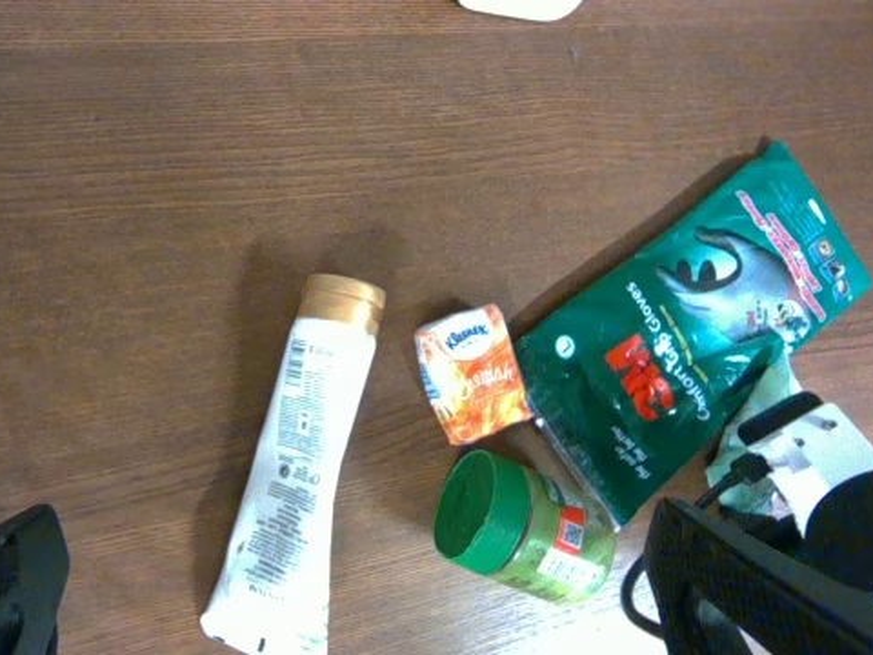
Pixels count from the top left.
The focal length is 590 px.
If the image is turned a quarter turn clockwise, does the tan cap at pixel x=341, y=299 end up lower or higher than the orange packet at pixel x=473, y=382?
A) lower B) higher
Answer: B) higher
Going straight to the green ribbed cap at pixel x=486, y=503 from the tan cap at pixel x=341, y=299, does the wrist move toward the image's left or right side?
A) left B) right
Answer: B) right
